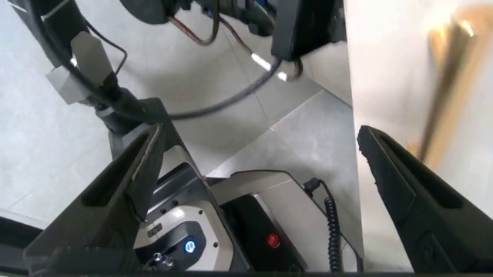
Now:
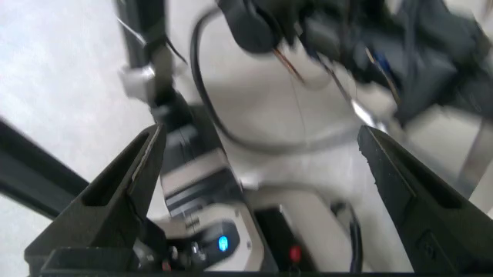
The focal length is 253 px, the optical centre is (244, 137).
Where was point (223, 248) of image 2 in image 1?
[190, 251]
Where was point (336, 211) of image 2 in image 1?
[311, 191]
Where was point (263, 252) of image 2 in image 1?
[232, 250]
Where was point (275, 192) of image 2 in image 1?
[246, 181]
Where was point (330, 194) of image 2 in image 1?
[306, 174]
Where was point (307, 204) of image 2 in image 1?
[281, 188]
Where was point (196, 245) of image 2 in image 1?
[158, 254]
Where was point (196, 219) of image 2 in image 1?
[159, 224]
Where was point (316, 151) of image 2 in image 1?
[289, 133]
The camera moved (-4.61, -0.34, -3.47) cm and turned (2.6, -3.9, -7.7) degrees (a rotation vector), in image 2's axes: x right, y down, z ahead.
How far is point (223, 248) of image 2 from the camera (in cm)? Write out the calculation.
Match in image 1: (190, 251)
Lens distortion: small
Corrected for the turn = (190, 251) rotated by (-2.6, 3.9, 7.7) degrees = (191, 256)
Shift in x = 191 - 223 = -32 px
Pixels from centre = 191 - 244 = -53 px
Depth = (focal length * move right - pixels from centre * move ahead) / shift = (253 * (-4.61) - (-53) * (-3.47)) / (-32) = (-1166.33 - 183.91) / (-32) = -1350.24 / (-32) = 42.2 cm
